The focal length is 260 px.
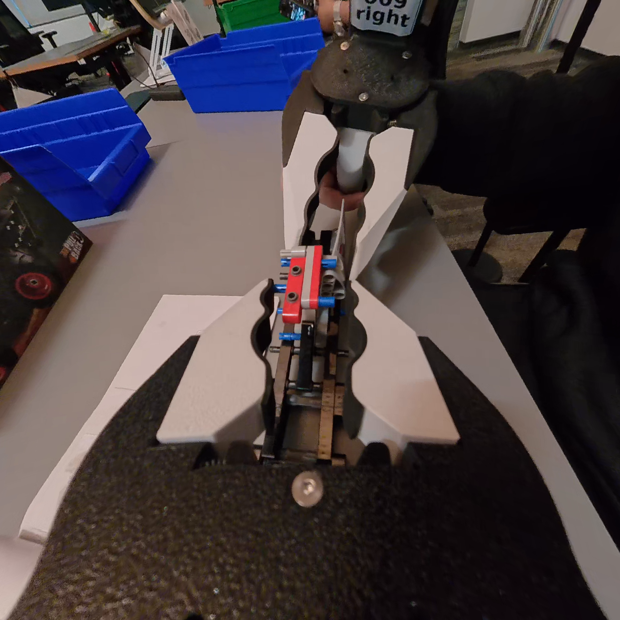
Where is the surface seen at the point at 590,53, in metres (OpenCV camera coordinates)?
(2.362, -2.160, 2.193)

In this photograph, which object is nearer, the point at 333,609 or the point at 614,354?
the point at 333,609

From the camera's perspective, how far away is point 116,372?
8.84 inches

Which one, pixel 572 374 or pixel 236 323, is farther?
pixel 572 374

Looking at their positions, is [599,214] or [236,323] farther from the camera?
[599,214]

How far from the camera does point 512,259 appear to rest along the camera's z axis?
1145 mm

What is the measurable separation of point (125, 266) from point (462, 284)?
364 millimetres

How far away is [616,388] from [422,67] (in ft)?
0.814

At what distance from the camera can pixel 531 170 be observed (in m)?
0.247

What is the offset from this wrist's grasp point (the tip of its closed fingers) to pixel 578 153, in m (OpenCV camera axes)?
(0.240, -0.125, 0.080)

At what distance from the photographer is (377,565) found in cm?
4.1

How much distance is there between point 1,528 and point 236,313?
227 millimetres

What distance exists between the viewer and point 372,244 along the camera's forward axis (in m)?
0.155

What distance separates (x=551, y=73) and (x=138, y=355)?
434 mm

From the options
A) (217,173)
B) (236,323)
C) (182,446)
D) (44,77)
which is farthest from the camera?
(44,77)

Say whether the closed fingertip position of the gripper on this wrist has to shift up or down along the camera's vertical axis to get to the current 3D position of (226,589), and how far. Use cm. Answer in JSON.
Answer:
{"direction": "down", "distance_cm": 5.6}

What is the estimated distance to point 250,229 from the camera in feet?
1.035

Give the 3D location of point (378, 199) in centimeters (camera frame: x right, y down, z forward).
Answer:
(4.1, -6.5, 15.4)

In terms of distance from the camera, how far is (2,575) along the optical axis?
131 mm

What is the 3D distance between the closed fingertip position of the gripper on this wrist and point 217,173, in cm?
36.5

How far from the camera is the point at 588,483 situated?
0.170m

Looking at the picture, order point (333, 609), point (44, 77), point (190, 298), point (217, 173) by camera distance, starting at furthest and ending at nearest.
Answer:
point (44, 77), point (217, 173), point (190, 298), point (333, 609)

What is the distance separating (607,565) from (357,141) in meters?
0.268

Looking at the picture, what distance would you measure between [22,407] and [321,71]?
1.135ft

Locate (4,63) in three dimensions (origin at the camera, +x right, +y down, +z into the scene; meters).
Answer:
(-3.238, -2.609, 2.756)

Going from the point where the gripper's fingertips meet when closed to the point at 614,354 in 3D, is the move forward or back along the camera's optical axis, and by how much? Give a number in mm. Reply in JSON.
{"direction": "forward", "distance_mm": 30}

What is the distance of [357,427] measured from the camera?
0.240 ft
